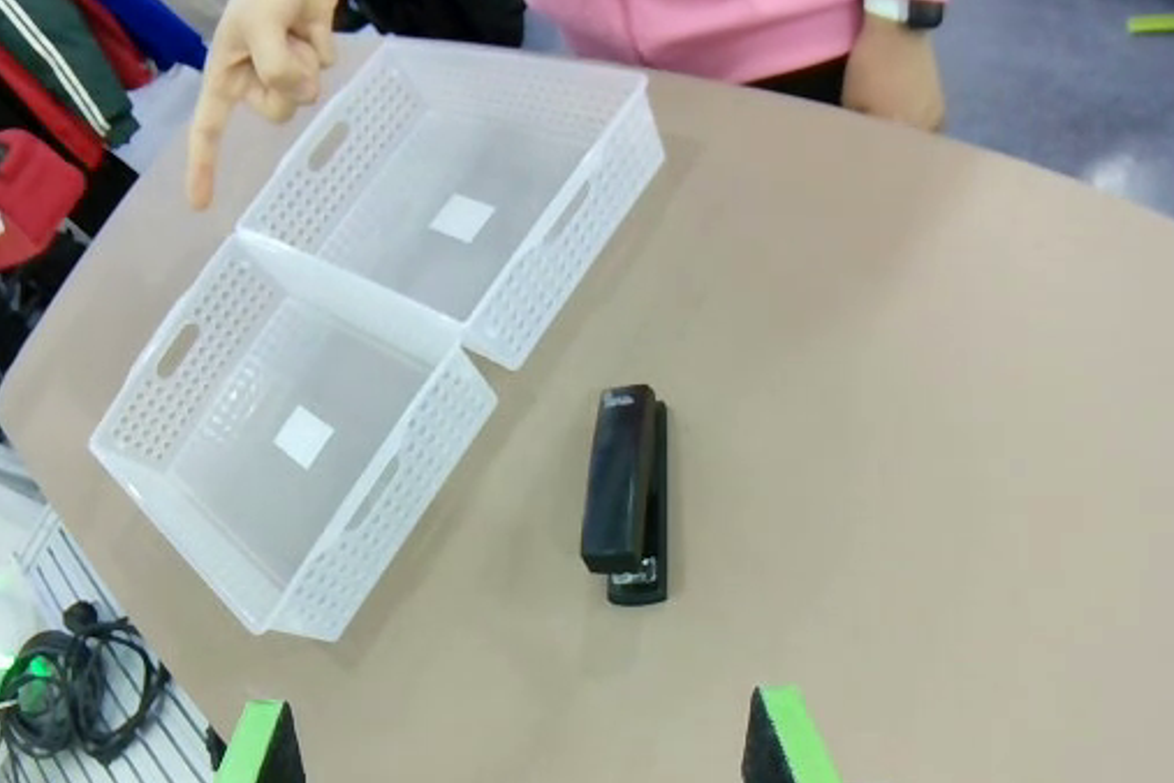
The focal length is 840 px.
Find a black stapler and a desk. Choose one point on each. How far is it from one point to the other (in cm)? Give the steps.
Black stapler: at (624, 492), depth ≈ 42.1 cm
Desk: at (973, 483), depth ≈ 38.8 cm
Gap in the image plane ≈ 18.1 cm
Depth gap = 42.1 - 38.8 = 3.3 cm
Straight-line distance = √(gap in the image plane² + depth gap²) = √(18.1² + 3.3²) = 18.4 cm
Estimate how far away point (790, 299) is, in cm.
47.8
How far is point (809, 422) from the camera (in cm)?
44.4
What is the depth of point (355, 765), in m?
0.49
